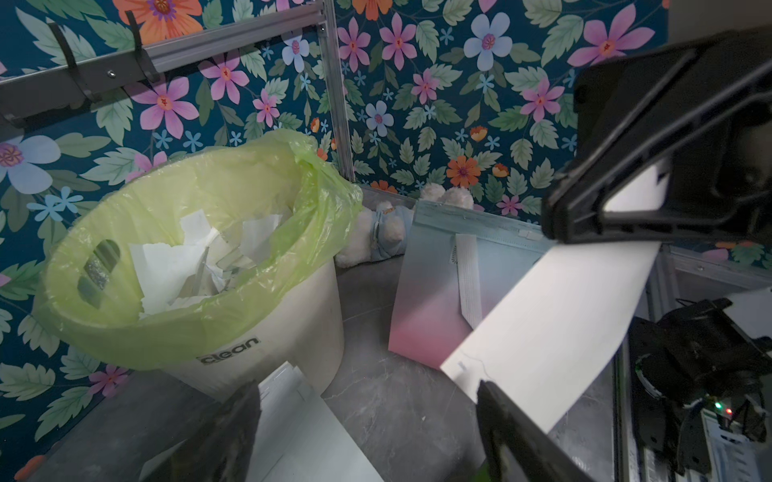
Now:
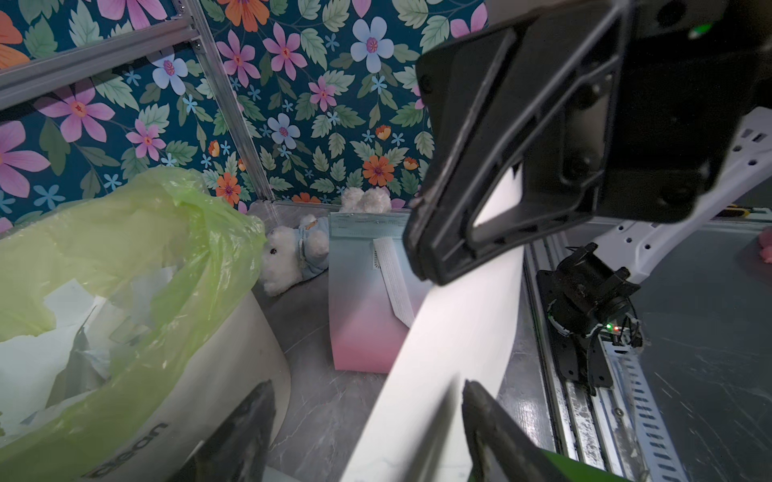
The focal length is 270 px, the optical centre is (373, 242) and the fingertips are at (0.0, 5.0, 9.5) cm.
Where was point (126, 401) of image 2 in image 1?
[242, 308]
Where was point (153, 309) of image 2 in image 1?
[259, 246]
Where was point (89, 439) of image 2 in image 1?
[212, 329]
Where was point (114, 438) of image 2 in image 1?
[225, 336]
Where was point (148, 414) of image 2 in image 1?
[251, 325]
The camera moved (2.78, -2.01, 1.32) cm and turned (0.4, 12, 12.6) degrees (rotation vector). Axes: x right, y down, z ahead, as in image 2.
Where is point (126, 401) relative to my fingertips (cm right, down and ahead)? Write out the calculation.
In image 1: (242, 308)
Lens distortion: small
Without the rotation = (242, 308) rotated by (-0.4, -12, -12.6) degrees = (185, 356)
Disparity in x = 185 - 126 = 59 px
Pixels from centre = 185 - 373 = -188 px
Depth = (focal length * move right - pixels from centre * move ahead) / disparity = (270 * 2.78 - (-188) * 1.32) / 59 = (750.6 - (-248.16)) / 59 = 998.76 / 59 = 16.9 cm
Right of the camera ~ -15.5 cm
Down from the camera ~ 9.4 cm
Offset = (right, down, depth) - fingertips = (-15.5, 9.4, 16.9) - (0.0, 5.0, 9.5) = (-15.5, 4.4, 7.4) cm
Would closing now pinch that exact spot? no
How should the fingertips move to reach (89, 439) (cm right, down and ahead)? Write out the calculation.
In image 1: (212, 329)
Lens distortion: small
Without the rotation = (212, 329) rotated by (-0.4, -12, -12.6) degrees = (152, 390)
Disparity in x = 152 - 89 = 63 px
Pixels from centre = 152 - 373 = -221 px
Depth = (focal length * move right - pixels from centre * move ahead) / disparity = (270 * 2.78 - (-221) * 1.32) / 63 = (750.6 - (-291.72)) / 63 = 1042.32 / 63 = 16.5 cm
Right of the camera ~ -17.4 cm
Down from the camera ~ 11.3 cm
Offset = (right, down, depth) - fingertips = (-17.4, 11.3, 16.5) - (0.0, 5.0, 9.5) = (-17.4, 6.3, 7.0) cm
Would closing now pinch that exact spot? no
